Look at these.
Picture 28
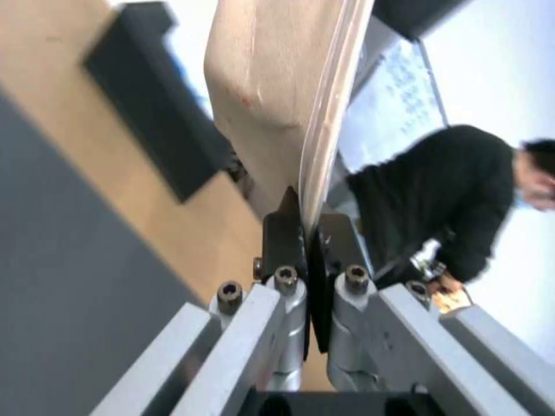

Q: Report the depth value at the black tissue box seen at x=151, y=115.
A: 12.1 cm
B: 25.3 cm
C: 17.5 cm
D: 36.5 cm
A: D: 36.5 cm
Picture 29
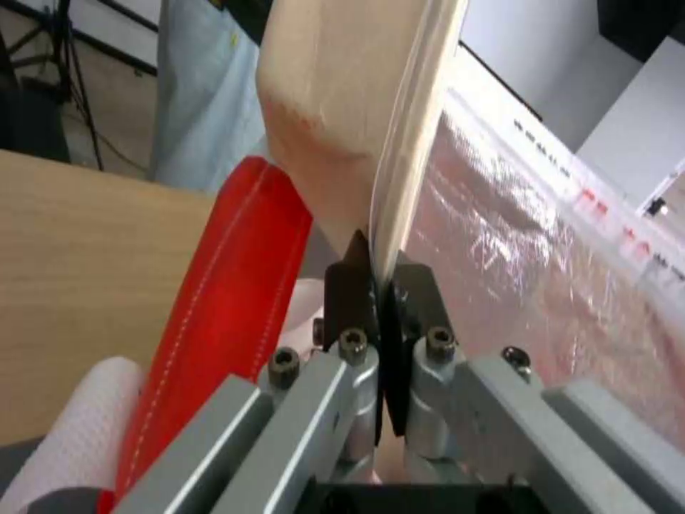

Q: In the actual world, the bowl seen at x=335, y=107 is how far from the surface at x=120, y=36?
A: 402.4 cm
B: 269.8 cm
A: B: 269.8 cm
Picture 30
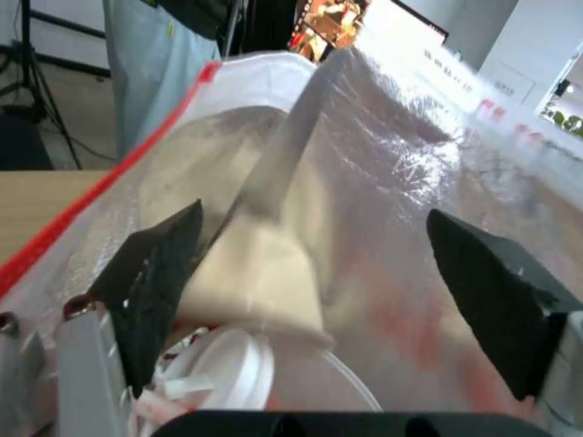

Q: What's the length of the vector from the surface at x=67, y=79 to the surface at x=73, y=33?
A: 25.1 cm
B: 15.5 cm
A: A: 25.1 cm
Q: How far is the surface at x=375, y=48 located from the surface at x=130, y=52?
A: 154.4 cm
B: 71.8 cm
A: B: 71.8 cm
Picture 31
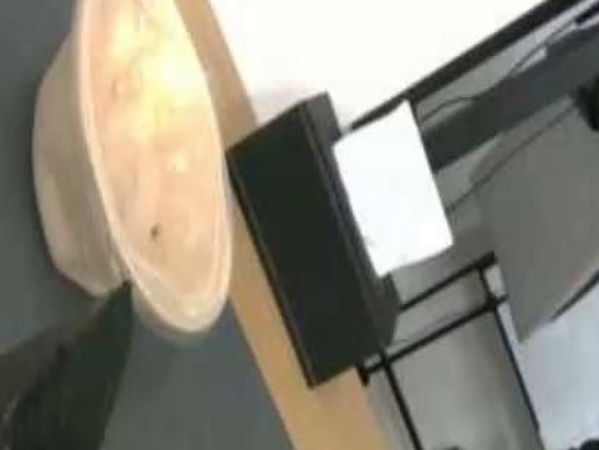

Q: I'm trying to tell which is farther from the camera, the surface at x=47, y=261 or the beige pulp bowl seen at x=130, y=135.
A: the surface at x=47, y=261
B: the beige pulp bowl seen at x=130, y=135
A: B: the beige pulp bowl seen at x=130, y=135
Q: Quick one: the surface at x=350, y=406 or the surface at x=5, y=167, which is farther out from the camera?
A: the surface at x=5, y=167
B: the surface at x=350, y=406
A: B: the surface at x=350, y=406
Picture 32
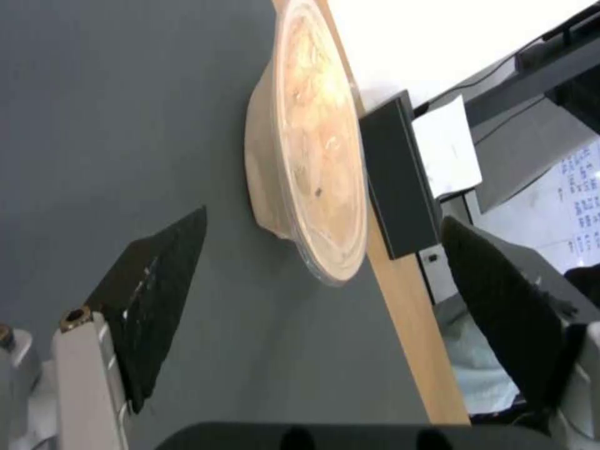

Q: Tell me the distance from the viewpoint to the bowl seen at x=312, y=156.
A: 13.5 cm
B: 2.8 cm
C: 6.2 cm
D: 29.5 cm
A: D: 29.5 cm
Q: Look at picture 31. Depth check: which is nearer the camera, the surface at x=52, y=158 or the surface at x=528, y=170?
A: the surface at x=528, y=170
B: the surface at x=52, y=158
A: B: the surface at x=52, y=158
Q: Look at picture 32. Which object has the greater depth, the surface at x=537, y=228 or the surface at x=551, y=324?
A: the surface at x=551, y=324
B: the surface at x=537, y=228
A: B: the surface at x=537, y=228
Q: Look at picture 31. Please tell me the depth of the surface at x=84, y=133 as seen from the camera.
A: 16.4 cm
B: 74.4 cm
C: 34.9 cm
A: C: 34.9 cm
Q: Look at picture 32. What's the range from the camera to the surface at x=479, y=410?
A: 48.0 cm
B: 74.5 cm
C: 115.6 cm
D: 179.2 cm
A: C: 115.6 cm
